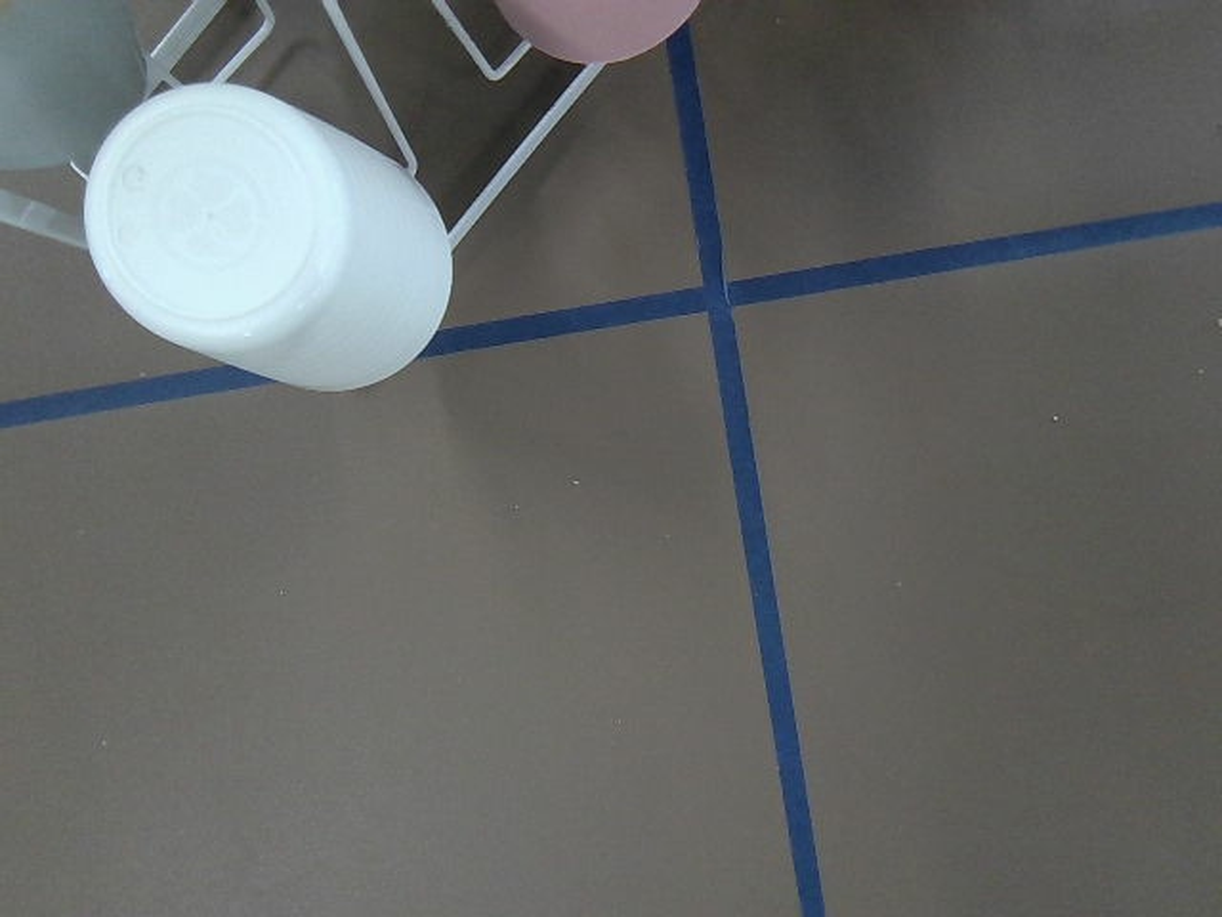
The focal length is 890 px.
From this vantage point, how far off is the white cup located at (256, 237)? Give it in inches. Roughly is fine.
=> Looks like 8 inches.
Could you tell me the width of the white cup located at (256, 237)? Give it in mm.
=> Approximately 58 millimetres.
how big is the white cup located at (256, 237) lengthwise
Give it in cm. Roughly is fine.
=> 10 centimetres end to end.
